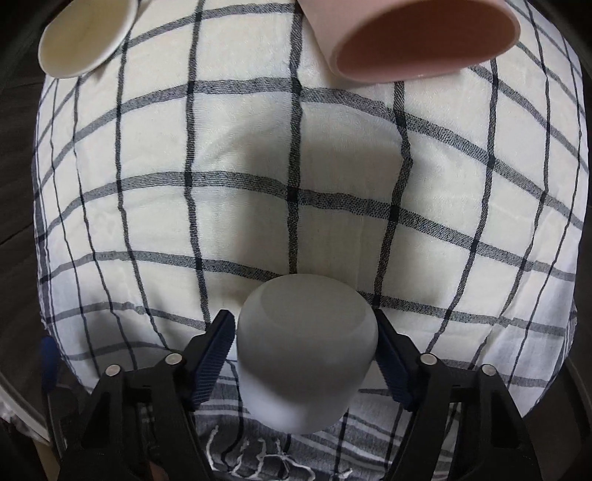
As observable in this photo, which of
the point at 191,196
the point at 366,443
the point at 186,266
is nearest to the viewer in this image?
the point at 191,196

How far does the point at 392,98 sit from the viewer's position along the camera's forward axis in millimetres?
81

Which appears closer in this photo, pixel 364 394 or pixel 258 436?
pixel 364 394

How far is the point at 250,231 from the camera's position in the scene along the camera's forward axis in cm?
11.7

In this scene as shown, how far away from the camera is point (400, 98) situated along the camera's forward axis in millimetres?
80

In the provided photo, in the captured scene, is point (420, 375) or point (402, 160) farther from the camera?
point (402, 160)

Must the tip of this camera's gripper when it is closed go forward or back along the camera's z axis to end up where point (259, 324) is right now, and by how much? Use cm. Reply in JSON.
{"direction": "back", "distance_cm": 4.2}

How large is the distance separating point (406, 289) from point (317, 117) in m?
0.105

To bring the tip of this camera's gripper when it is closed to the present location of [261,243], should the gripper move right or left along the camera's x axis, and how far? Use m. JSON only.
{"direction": "left", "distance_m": 0.021}

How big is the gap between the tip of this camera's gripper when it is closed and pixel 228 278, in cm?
4.9

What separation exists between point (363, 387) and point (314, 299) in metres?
0.135

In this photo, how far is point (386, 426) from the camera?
0.580 ft

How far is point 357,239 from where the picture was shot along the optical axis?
0.114m

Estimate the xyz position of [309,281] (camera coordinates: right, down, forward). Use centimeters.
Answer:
(0.5, 1.3, 10.9)

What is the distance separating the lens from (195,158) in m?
0.102

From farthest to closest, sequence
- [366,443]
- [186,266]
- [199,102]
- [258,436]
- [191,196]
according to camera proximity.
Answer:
[258,436] > [366,443] > [186,266] > [191,196] > [199,102]

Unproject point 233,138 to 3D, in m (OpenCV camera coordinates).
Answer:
(-0.032, -0.056, 0.097)

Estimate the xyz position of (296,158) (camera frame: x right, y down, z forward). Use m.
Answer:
(-0.001, -0.044, 0.099)

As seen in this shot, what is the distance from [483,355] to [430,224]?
15.1 centimetres

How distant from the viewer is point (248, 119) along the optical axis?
0.092 meters

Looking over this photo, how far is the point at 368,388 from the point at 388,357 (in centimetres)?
11.8

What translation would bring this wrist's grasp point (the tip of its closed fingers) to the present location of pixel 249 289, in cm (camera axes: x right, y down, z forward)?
(-3.1, -1.6, 0.5)

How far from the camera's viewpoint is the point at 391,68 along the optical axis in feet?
0.228

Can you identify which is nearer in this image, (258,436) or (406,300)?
(406,300)

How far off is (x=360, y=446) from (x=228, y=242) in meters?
0.242

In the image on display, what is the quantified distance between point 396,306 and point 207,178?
0.430 feet

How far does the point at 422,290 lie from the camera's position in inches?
4.85
